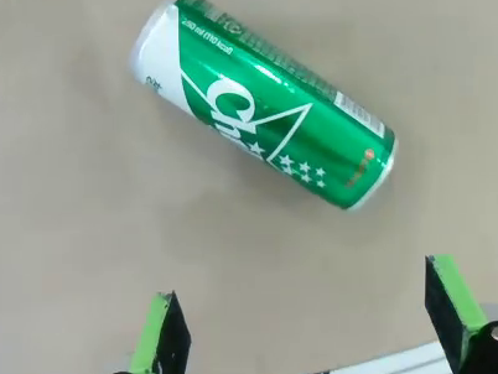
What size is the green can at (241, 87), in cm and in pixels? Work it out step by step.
True size ≈ 13.8 cm
Opposite edges: (147, 24), (383, 181)
Size in pixels = sqrt((383 - 147)^2 + (181 - 24)^2) = 283 px
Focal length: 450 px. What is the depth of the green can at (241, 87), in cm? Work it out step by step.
Distance from the camera = focal length * true size / size in pixels = 450 * 13.8 / 283 = 21.9 cm
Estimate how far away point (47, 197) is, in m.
0.265
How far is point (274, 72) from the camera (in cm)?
20.4
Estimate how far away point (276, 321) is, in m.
0.298
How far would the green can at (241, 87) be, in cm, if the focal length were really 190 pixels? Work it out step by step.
Distance from the camera = focal length * true size / size in pixels = 190 * 13.8 / 283 = 9.3 cm
